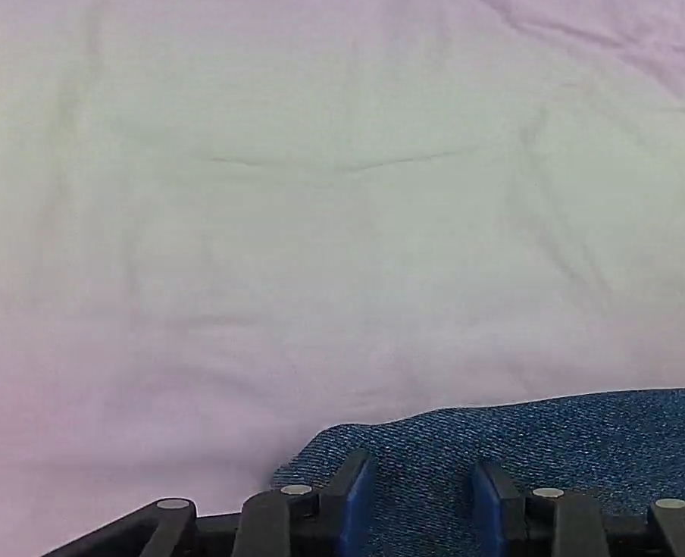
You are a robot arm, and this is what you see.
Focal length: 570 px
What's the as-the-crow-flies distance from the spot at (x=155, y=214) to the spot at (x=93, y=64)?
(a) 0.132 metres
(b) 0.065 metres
a

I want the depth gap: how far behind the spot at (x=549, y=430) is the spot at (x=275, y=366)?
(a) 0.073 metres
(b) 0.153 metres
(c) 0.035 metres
c

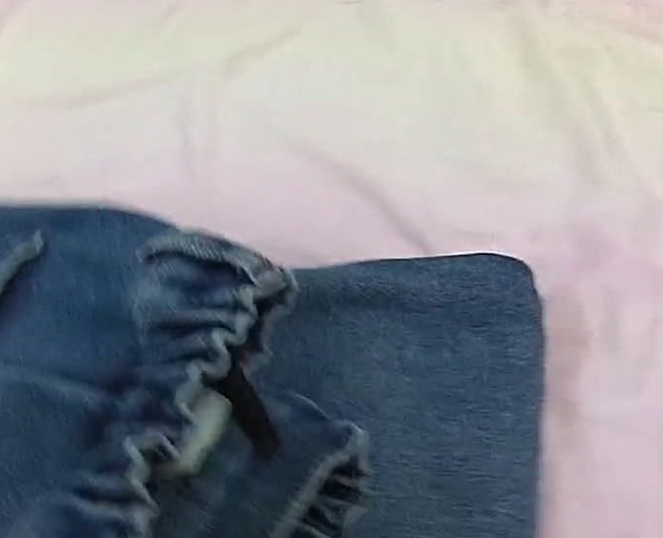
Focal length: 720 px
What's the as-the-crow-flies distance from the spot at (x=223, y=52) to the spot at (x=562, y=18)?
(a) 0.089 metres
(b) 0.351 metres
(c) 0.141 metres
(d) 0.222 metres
d

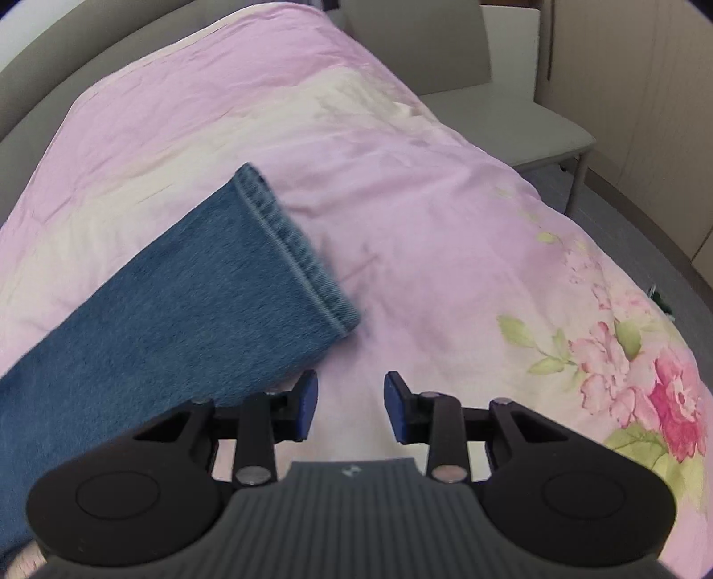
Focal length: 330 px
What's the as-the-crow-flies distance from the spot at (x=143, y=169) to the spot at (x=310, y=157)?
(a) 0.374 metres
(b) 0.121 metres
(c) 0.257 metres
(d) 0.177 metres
c

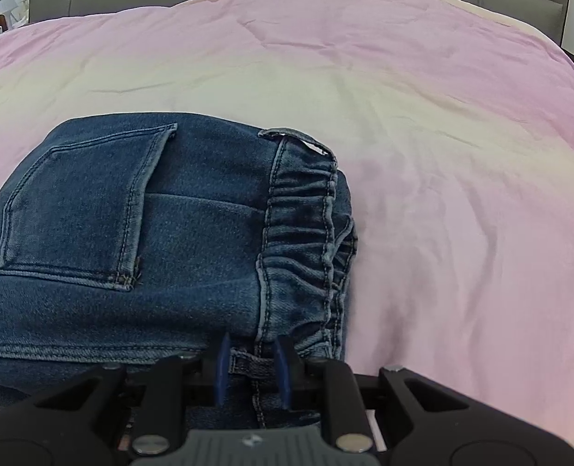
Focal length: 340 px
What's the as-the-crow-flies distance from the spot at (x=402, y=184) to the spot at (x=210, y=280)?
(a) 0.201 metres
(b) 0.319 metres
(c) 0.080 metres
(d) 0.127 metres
a

